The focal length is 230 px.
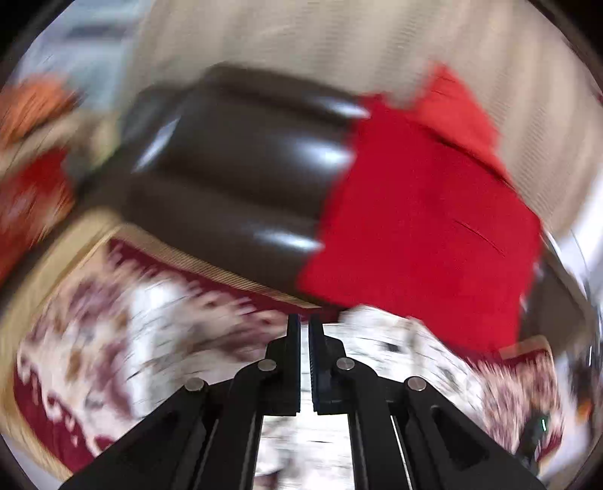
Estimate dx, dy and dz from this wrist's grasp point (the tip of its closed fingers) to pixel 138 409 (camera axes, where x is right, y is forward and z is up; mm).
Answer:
(-200, 53, -149)

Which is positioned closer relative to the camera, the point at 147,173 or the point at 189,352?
the point at 189,352

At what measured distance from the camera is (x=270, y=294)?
1.396ft

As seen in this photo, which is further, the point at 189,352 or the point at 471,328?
the point at 471,328

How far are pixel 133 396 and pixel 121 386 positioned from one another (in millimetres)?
23

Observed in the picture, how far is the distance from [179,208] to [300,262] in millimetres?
276

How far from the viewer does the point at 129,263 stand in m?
0.349

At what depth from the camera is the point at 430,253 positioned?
1.517 ft

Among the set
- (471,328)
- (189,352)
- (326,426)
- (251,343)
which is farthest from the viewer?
(471,328)

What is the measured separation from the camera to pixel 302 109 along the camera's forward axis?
0.444 m

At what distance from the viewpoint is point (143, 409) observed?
188mm

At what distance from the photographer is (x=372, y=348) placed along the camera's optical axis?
1.112 ft

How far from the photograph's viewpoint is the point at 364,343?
0.342 metres

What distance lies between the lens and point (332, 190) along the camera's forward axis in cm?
44.3

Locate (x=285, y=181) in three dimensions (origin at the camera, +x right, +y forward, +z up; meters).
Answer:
(-0.034, 0.455, 0.159)

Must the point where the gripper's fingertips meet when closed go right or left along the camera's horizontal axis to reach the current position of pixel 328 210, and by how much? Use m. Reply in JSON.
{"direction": "right", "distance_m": 0.053}

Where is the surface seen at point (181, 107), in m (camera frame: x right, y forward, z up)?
(-0.307, 0.437, 0.388)

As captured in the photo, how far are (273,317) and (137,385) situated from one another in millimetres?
244

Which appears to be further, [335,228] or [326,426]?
[335,228]

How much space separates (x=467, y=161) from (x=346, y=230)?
15.88 inches

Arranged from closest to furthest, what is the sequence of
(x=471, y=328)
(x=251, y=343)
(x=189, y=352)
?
1. (x=189, y=352)
2. (x=251, y=343)
3. (x=471, y=328)

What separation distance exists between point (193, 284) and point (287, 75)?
51.0cm

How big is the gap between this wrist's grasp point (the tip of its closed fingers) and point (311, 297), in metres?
0.312

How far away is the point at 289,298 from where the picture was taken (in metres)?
0.432

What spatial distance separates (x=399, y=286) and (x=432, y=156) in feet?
1.047

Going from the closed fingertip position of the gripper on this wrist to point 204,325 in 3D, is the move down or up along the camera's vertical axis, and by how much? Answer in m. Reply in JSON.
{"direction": "down", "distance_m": 0.067}

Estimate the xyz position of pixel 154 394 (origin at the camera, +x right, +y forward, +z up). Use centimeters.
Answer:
(-18.6, 21.2, -17.0)
